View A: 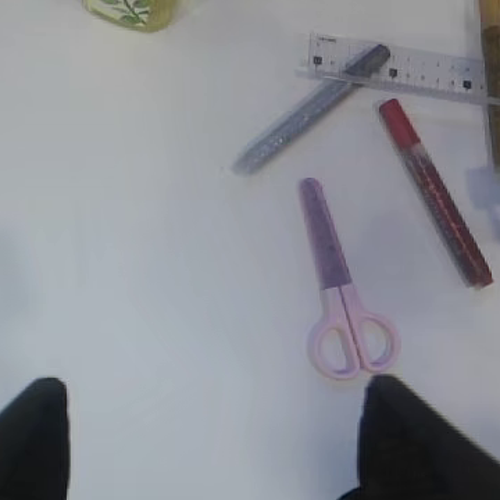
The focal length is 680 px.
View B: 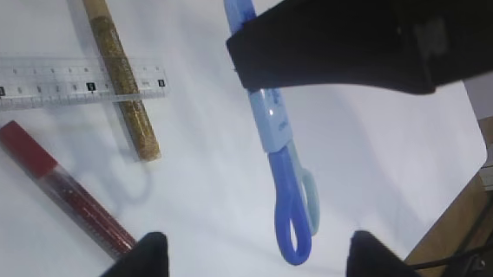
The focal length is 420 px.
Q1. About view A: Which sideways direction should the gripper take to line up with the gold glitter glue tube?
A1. right

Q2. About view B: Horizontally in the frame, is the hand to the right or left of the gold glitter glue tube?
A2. right

